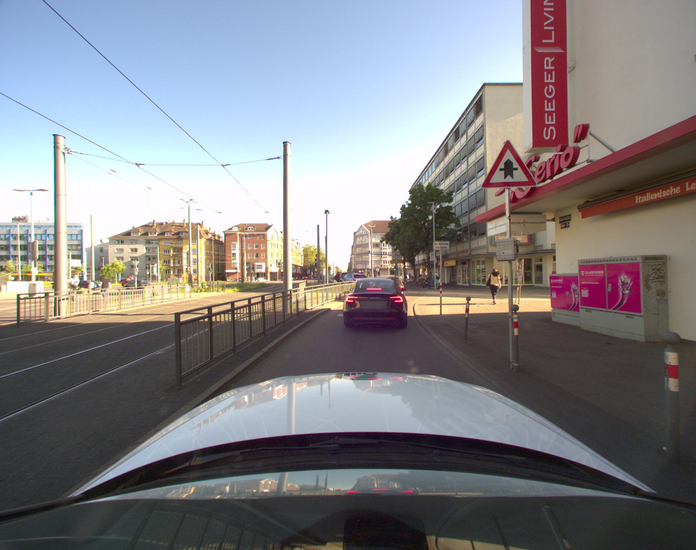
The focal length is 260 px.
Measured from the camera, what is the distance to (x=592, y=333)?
5958 millimetres

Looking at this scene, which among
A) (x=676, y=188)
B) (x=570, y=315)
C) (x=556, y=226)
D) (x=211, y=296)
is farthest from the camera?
(x=211, y=296)

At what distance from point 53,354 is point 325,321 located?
6.00 metres

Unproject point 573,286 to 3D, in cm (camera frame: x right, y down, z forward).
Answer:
(586, 33, 693)

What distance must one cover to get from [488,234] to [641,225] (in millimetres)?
3862

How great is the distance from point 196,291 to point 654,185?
2597cm

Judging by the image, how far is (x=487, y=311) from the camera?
10.1m

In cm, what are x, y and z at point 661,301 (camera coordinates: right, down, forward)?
(619, 55, 521)

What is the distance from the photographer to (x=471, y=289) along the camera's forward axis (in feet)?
78.5

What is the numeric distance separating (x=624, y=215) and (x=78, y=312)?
16751 mm

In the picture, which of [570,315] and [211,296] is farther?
[211,296]

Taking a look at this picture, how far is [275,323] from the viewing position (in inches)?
271

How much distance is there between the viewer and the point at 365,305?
697 centimetres

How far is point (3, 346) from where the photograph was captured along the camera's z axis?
18.6 ft

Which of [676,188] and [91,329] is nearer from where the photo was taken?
[676,188]

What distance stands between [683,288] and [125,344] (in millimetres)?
11256

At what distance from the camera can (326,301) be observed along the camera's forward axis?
12536 millimetres

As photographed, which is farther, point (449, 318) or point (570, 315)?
point (449, 318)

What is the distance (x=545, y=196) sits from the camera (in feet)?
21.2

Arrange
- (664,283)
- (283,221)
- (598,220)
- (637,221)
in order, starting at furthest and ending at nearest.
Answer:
(283,221) > (598,220) > (637,221) > (664,283)

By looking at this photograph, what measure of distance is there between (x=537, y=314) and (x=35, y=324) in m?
16.2

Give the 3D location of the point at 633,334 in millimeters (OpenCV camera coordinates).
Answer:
(5769, 1241, 5346)

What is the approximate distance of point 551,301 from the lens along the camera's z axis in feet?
25.2
